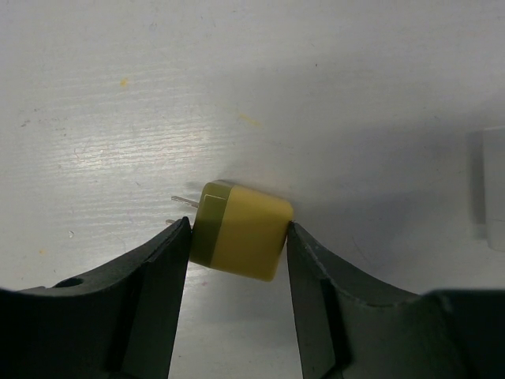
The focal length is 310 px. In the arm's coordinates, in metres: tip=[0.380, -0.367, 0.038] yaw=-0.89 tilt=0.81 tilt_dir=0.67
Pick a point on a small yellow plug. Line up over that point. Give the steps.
Small yellow plug: at (241, 223)
Where the gripper would land: (239, 228)
Gap right in the image ≈ 0.001 m
Gap up in the image ≈ 0.003 m
Image right, in the arm's axes = (cos(yaw), sin(yaw)) = (cos(-0.89), sin(-0.89)) = (0.629, -0.777)
Image up, in the arm's axes = (-sin(yaw), cos(yaw)) = (0.777, 0.629)
Move = gap right * image right + gap up * image up = 0.001 * (0.629, -0.777) + 0.003 * (0.777, 0.629) = (0.003, 0.001) m
Goal = tip + move = (0.380, -0.367) + (0.003, 0.001) = (0.383, -0.366) m
Distance to move = sqrt(0.003^2 + 0.001^2) = 0.003 m
Lined up before the move (within 0.02 m)? 0.003 < 0.02, so yes
